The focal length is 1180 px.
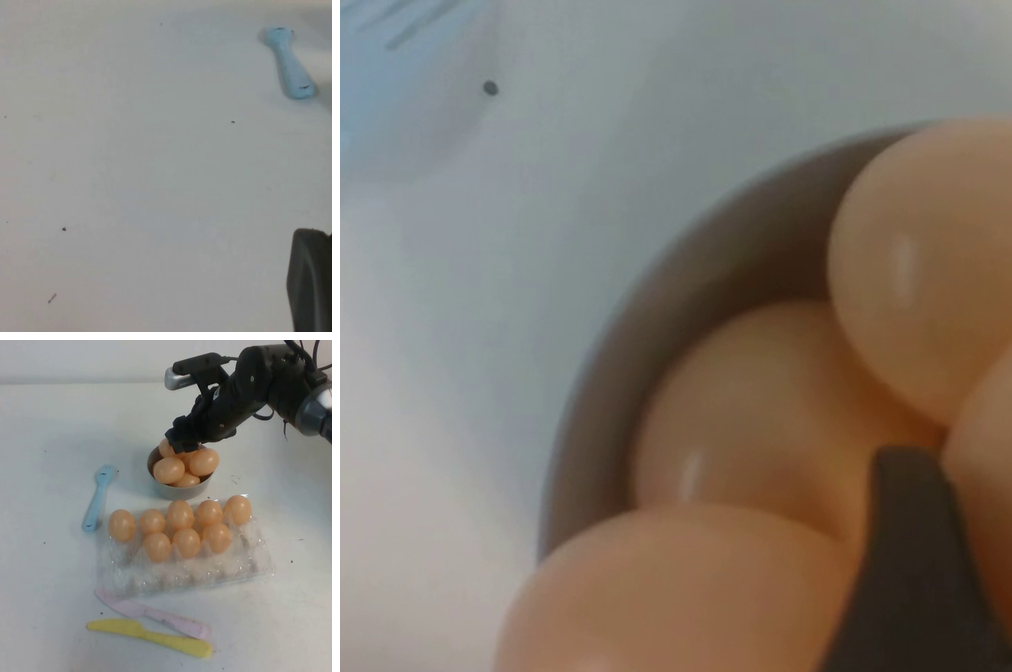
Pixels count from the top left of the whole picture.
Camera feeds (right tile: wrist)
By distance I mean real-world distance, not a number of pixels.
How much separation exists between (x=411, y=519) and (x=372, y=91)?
8.1 cm

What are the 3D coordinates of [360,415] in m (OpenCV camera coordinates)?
(-0.059, 0.015, 0.227)

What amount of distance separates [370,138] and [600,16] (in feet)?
0.165

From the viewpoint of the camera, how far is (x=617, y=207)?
0.226m

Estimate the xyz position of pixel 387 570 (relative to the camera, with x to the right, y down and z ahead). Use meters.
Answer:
(-0.052, 0.043, 0.221)

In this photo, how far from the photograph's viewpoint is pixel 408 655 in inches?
8.57

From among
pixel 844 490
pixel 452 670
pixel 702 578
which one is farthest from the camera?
pixel 452 670

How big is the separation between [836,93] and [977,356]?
9.4 centimetres

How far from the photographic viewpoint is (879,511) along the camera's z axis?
98mm

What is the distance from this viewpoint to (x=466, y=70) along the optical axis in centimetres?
23.2

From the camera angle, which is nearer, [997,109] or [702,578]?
[702,578]

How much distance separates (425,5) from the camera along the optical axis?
233 millimetres

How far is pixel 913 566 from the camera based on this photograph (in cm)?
8.8

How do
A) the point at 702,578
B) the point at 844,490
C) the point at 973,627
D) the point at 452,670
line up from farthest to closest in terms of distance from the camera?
the point at 452,670 > the point at 844,490 > the point at 702,578 > the point at 973,627

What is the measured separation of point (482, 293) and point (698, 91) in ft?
0.186

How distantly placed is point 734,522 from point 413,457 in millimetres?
99

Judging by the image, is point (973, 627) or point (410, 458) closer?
point (973, 627)

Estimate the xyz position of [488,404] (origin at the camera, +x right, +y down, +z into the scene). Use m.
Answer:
(-0.035, 0.013, 0.223)

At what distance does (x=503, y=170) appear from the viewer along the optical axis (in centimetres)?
23.1

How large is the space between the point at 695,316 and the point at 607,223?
0.052 meters

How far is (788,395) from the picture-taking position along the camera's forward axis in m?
0.161

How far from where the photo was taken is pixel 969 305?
0.144 metres

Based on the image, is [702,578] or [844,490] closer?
[702,578]
